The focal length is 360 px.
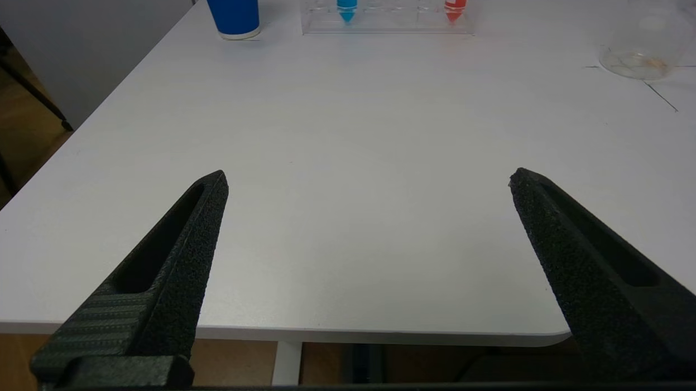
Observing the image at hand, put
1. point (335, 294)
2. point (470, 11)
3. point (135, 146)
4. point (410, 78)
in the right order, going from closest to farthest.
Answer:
point (335, 294), point (135, 146), point (410, 78), point (470, 11)

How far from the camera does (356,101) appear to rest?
1.355ft

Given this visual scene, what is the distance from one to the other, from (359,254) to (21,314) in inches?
9.62

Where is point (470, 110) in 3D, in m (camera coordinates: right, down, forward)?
(0.136, -0.094, 0.399)

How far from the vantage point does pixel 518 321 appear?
0.798 feet

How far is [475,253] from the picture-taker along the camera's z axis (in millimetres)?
280

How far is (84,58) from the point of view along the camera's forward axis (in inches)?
31.52

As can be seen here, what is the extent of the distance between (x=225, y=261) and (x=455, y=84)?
0.329 metres

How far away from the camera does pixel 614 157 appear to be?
35.2 centimetres

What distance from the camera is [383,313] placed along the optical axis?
9.81 inches

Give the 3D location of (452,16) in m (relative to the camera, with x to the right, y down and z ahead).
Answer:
(0.152, -0.260, 0.518)

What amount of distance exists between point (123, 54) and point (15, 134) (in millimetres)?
1464

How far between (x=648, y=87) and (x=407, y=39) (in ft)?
0.974

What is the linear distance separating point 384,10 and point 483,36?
0.147 meters

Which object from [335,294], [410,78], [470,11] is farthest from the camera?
[470,11]

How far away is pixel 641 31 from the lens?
1.464 ft

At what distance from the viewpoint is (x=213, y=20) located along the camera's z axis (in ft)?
1.783

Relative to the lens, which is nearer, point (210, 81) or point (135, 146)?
point (135, 146)

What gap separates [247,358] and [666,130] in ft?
1.533

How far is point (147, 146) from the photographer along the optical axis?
372 mm

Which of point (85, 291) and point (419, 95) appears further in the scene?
point (419, 95)

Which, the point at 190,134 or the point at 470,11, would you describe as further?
the point at 470,11

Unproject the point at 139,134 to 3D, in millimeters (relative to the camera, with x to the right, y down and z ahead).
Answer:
(-227, -67, 386)
